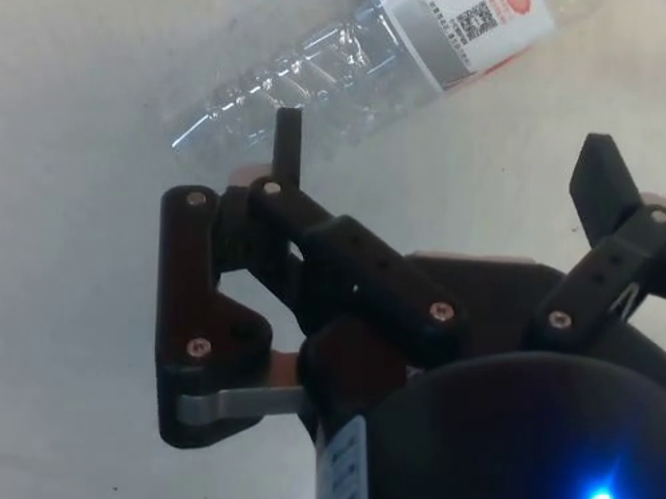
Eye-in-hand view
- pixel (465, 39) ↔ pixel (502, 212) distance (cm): 15.3
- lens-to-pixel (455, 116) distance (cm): 39.0
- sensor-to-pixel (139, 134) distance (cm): 39.8
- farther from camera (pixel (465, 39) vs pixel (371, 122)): pixel (371, 122)
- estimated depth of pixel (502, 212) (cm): 43.1
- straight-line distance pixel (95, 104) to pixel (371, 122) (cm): 13.1
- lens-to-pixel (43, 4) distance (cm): 35.4
